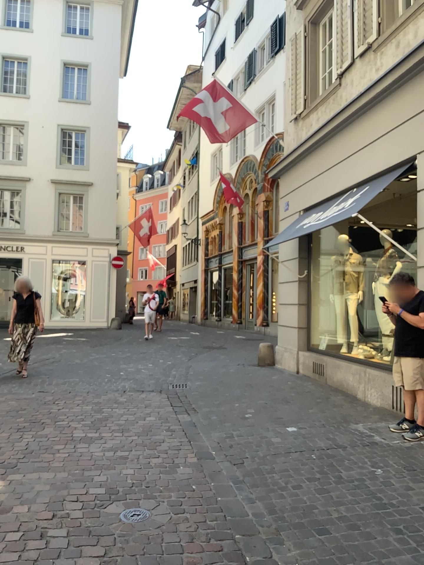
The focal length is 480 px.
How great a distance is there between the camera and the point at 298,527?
279 cm

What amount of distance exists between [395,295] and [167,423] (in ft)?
8.49

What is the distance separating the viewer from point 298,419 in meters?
4.98

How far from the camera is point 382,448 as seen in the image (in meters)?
4.08

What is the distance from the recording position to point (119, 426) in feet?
15.3

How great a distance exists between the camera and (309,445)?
13.7 feet

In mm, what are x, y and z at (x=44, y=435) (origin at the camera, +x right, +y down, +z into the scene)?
(-1531, 1398, 4312)

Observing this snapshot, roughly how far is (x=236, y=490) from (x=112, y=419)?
197cm

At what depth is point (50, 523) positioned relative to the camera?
2717 mm

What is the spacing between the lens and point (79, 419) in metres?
4.83

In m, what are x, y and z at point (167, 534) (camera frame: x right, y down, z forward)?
(-0.25, 1.42, 2.66)

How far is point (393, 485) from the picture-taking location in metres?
3.34

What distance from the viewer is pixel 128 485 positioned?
327 cm

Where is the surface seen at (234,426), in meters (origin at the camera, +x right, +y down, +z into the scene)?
(0.21, 1.46, 4.79)
